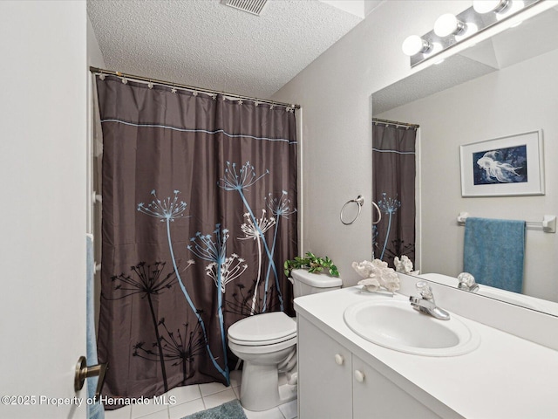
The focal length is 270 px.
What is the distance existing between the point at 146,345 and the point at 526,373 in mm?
1906

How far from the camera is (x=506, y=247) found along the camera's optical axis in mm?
1006

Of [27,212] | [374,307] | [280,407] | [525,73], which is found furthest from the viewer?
[280,407]

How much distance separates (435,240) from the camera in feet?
4.17

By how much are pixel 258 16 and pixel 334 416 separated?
204 cm

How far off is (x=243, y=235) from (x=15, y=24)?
5.78 ft

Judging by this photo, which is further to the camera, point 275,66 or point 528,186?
point 275,66

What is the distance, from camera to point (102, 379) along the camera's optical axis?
0.56 m

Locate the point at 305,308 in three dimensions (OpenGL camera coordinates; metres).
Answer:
(0.12, -0.45, -1.22)

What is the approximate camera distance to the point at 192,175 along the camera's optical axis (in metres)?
1.89

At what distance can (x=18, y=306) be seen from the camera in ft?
0.99

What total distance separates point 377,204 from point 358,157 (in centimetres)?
31

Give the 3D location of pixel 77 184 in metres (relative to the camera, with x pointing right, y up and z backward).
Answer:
(-0.42, 0.05, -0.56)

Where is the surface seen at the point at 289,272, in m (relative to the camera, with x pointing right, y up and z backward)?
(0.08, -0.50, -2.13)

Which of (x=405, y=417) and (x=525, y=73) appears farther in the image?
(x=525, y=73)

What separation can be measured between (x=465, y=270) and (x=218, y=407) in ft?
5.25

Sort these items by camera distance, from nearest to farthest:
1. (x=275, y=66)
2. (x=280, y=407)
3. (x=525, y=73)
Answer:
(x=525, y=73)
(x=280, y=407)
(x=275, y=66)

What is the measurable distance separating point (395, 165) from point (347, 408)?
3.79 ft

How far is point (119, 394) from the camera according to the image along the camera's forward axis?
1.67 metres

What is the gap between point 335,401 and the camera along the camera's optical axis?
3.37 feet

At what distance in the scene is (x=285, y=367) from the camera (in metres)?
1.86

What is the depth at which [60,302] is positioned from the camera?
0.44 metres

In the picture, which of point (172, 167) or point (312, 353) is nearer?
point (312, 353)
